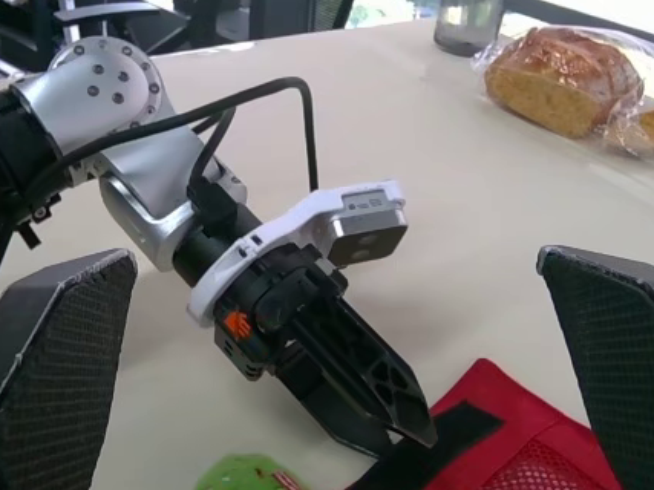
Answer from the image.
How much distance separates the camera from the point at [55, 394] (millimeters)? Approximately 68 millimeters.
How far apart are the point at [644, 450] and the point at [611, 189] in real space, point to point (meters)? It comes to 0.485 meters.
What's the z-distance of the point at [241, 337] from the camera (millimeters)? I'd estimate 268 millimeters.
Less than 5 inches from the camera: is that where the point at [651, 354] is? Yes
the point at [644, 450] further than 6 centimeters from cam Yes
